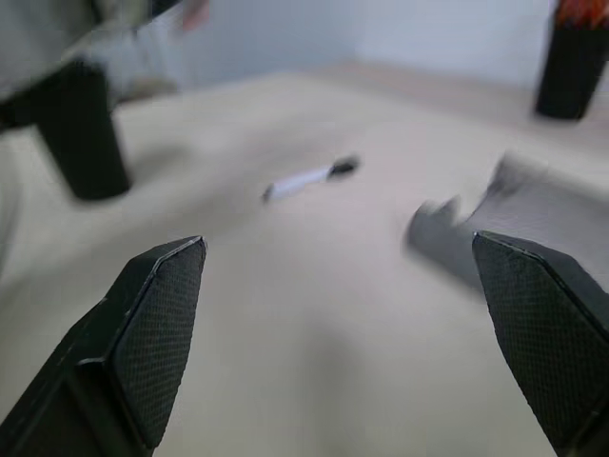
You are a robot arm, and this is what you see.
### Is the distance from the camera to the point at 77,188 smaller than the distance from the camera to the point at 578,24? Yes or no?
Yes

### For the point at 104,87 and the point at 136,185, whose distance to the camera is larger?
point at 136,185

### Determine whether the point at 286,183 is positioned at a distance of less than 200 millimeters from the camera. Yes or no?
No

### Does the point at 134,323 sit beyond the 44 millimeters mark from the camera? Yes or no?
Yes

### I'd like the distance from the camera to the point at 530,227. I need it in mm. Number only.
281

